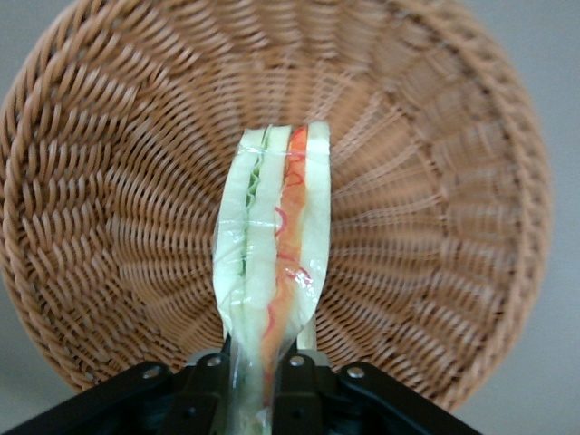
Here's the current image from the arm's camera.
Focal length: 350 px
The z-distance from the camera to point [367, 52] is 7.2 inches.
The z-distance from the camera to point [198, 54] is 7.7 inches.
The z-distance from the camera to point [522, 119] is 6.4 inches.
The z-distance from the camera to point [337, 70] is 7.8 inches.
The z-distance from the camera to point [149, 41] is 7.1 inches.
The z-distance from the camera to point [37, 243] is 7.9 inches.
